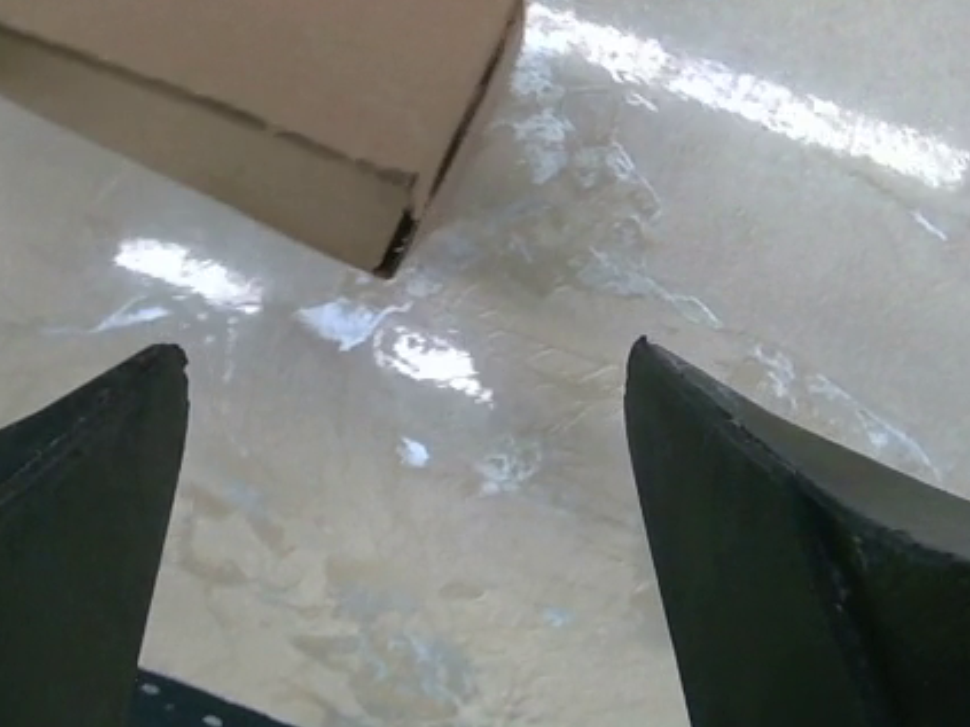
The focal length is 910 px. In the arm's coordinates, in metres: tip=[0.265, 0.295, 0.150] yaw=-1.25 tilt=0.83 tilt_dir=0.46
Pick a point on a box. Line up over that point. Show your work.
Box: pixel (216, 10)
Spot straight below the gripper: (469, 287)
Error right in the image ≈ -0.033 m
Error up in the image ≈ 0.059 m
Image right, in the arm's axes = (cos(yaw), sin(yaw)) = (cos(-1.25), sin(-1.25)) = (0.315, -0.949)
Image up, in the arm's axes = (-sin(yaw), cos(yaw)) = (0.949, 0.315)
Move = error right × image right + error up × image up = -0.033 × (0.315, -0.949) + 0.059 × (0.949, 0.315) = (0.046, 0.050) m
Target = tip + move = (0.265, 0.295) + (0.046, 0.050) = (0.311, 0.345) m
Length of the move = √(0.046² + 0.050²) = 0.068 m
Lined up before moving (within 0.02 m)? 0.068 ≥ 0.02, so no
